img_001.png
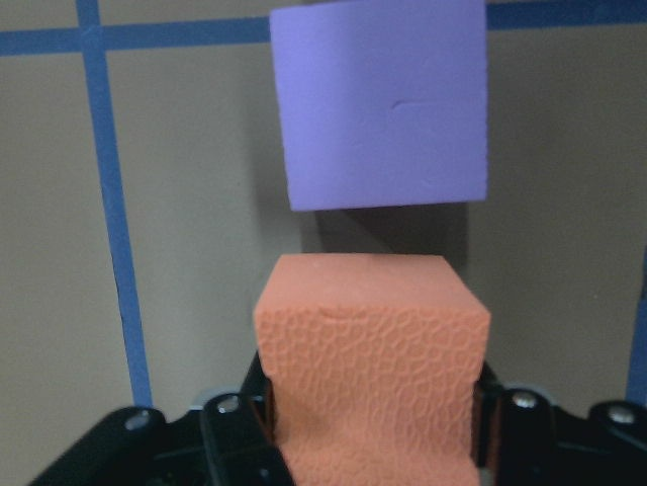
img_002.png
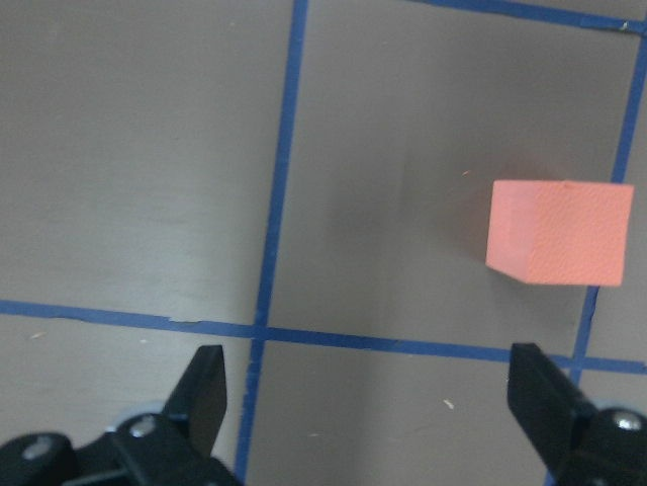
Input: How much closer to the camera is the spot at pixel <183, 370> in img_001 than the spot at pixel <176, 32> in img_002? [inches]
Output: 3.0 in.
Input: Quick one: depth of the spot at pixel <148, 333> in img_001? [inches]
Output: ~9.0 in.
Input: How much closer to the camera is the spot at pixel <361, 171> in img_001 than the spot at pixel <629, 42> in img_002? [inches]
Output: 7.2 in.
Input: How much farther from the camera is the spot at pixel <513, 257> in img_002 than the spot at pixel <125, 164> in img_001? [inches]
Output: 3.8 in.
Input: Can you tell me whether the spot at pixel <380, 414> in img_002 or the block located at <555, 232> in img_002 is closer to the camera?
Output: The block located at <555, 232> in img_002.
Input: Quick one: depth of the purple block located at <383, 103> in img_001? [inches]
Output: ~5.5 in.
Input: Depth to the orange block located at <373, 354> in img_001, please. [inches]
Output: ~4.9 in.
